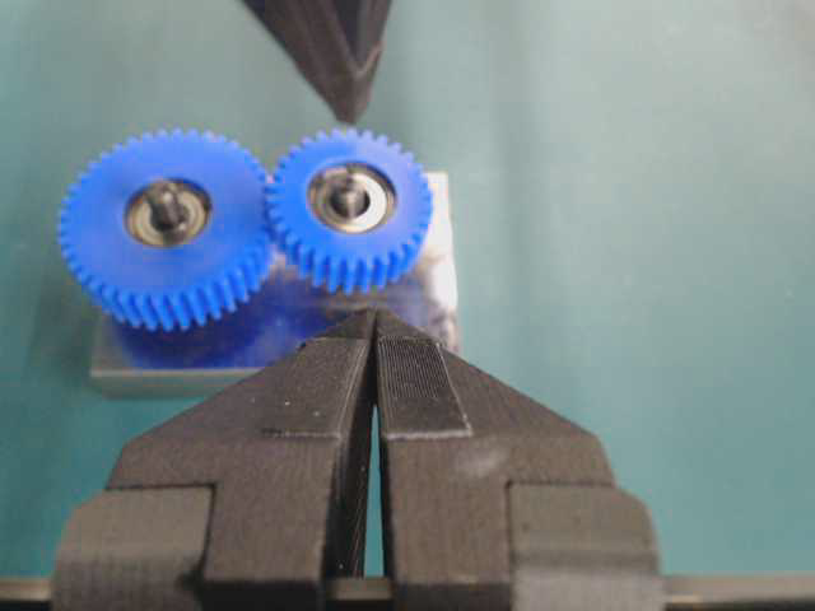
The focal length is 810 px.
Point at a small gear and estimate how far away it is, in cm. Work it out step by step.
Position in the image: (349, 209)
Edges: (268, 211), (432, 211)
Size in the image = 432 − 268 = 164 px
Physical size ≈ 6.0 cm
Distance from the camera = focal length × physical size / size in the image = 810 × 6.0 / 164 = 29.6 cm
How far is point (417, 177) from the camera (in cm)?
30.6
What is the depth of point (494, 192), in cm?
39.3
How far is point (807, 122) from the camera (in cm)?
41.6
